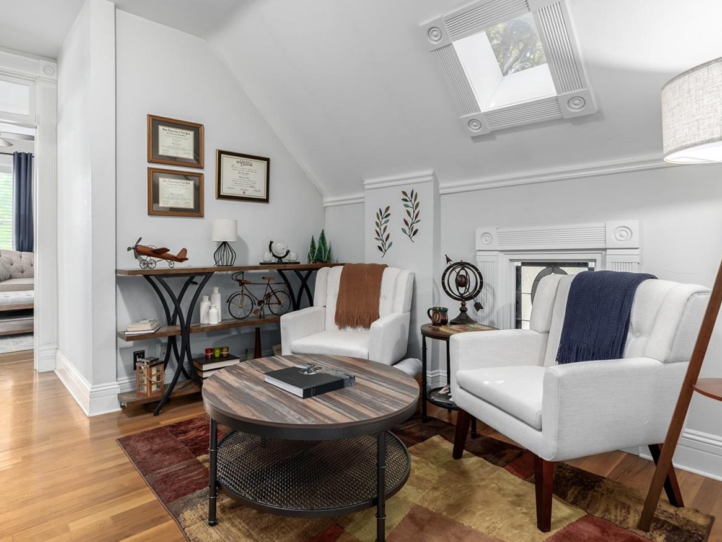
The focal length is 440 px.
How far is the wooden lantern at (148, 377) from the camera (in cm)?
281.2
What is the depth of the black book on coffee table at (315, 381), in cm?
184.5
